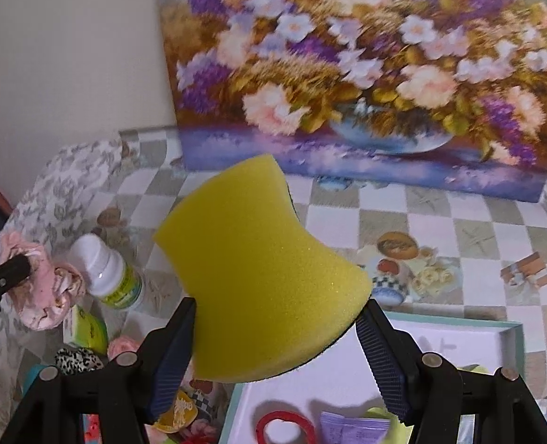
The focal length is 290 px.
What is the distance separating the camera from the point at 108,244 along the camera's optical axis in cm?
38.5

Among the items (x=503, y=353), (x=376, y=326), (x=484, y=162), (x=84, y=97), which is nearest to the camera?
(x=376, y=326)

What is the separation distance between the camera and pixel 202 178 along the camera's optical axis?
43.7cm

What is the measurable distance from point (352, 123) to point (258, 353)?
326 millimetres

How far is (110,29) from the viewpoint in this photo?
0.370 m

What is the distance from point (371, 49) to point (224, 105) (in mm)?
208

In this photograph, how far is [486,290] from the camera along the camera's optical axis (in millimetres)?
268

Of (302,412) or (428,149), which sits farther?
(428,149)

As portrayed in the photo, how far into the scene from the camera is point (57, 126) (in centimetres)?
57.6

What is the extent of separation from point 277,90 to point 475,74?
0.854ft

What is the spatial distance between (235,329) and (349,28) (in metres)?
0.334

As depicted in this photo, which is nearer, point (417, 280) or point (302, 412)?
point (302, 412)

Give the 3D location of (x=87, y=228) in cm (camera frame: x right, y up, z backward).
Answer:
(-31.4, -1.0, -41.2)

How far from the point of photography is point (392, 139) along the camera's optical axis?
34.4cm

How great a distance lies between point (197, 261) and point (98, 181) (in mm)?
487

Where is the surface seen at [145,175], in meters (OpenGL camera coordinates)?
(-0.225, 0.083, -0.467)

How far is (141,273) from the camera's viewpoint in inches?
13.71

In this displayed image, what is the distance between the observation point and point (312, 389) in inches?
9.54

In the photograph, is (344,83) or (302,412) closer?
(302,412)

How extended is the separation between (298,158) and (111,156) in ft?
1.310

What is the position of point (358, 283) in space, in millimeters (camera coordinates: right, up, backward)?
(31, -22, -99)

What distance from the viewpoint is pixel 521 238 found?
0.294m

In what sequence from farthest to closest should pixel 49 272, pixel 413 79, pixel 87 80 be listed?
pixel 87 80 > pixel 413 79 > pixel 49 272
